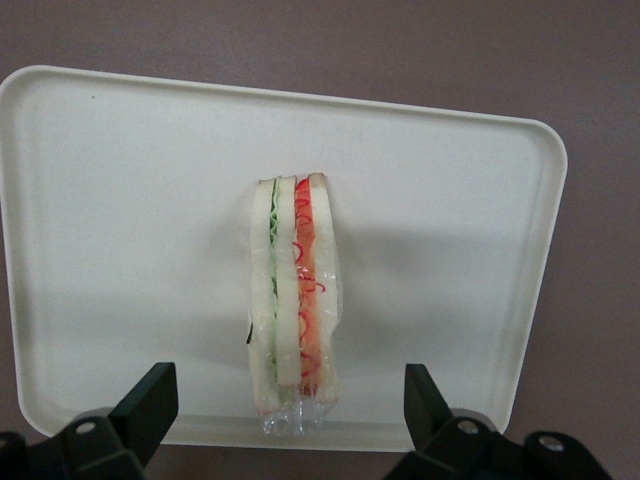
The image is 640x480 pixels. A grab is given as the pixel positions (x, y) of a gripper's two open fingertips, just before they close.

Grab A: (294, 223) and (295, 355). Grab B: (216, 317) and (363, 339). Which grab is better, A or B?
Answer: B

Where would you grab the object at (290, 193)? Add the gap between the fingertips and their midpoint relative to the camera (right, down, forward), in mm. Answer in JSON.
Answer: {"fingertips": [[229, 290], [359, 286]], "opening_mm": 73, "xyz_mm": [-16, 24, 219]}

